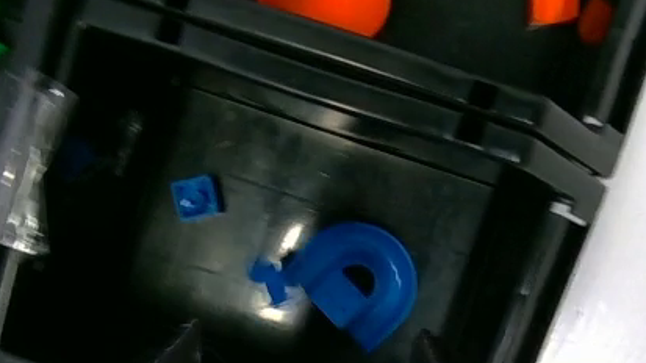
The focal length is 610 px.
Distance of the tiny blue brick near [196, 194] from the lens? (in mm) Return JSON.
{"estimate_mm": 245}
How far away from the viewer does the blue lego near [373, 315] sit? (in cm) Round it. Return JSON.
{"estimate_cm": 24}
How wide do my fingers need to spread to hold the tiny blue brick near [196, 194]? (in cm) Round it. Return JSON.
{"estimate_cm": 2}
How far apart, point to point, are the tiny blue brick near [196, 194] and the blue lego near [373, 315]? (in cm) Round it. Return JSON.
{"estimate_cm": 9}
